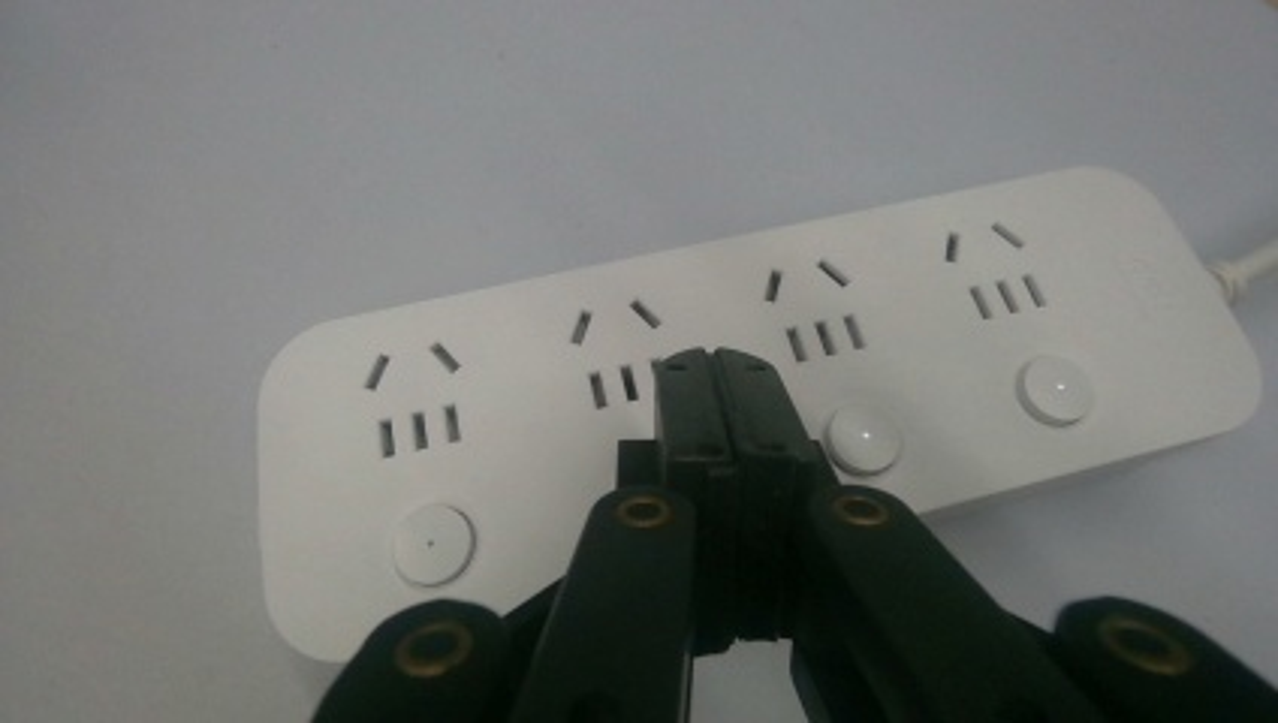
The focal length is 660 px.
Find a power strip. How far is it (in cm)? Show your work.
Position in the image: (993, 326)
Edges: (260, 509), (1205, 273)
Apparent size = sqrt((1205 - 260)**2 + (509 - 273)**2) = 974 px
Real size ~ 20.0 cm
Depth = focal length * real size / apparent size = 660 * 20.0 / 974 = 13.6 cm
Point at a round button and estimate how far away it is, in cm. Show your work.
Position in the image: (432, 534)
Edges: (424, 582), (443, 506)
Apparent size = sqrt((443 - 424)**2 + (582 - 506)**2) = 78 px
Real size ~ 1.3 cm
Depth = focal length * real size / apparent size = 660 * 1.3 / 78 = 11.0 cm
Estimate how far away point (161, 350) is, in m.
0.165
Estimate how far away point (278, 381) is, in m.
0.130
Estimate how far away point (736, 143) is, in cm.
19.0
